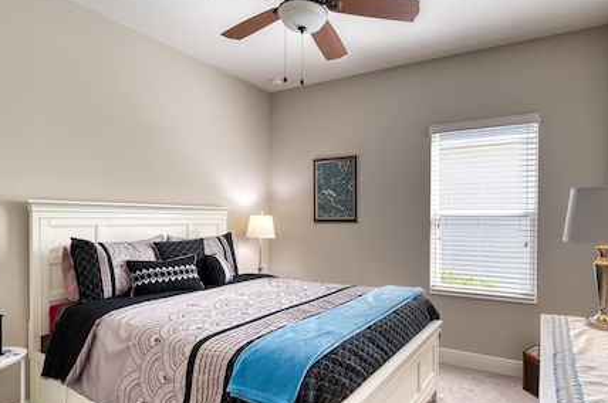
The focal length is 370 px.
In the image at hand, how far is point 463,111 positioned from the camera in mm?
3373

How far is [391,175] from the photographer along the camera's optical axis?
376 cm

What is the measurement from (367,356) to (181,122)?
2.89m

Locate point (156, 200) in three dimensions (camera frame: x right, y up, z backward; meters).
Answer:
(-1.30, -0.01, -3.52)

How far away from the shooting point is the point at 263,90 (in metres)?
4.67

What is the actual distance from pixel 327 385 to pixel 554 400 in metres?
0.81

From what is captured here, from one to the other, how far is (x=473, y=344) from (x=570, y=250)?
1166 mm

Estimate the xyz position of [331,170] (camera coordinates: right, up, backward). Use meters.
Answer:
(0.33, 0.33, -4.17)

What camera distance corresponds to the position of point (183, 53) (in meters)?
3.77

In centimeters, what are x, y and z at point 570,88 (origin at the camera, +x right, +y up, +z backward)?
(219, 92, -290)

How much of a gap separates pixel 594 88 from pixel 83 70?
398 centimetres

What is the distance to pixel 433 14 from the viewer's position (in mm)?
2820

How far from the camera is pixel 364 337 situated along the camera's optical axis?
182 centimetres

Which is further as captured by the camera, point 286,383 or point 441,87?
point 441,87

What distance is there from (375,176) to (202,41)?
6.69 feet

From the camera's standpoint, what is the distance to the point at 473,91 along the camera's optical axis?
3.33 metres

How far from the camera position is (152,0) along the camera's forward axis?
2.90m

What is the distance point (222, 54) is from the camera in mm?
3749

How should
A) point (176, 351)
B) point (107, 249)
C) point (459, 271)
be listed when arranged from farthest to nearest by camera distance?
1. point (459, 271)
2. point (107, 249)
3. point (176, 351)

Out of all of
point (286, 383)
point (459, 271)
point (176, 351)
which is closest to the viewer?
point (286, 383)

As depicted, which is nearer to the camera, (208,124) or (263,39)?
(263,39)

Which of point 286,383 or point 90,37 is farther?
point 90,37

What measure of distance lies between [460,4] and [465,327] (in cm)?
268
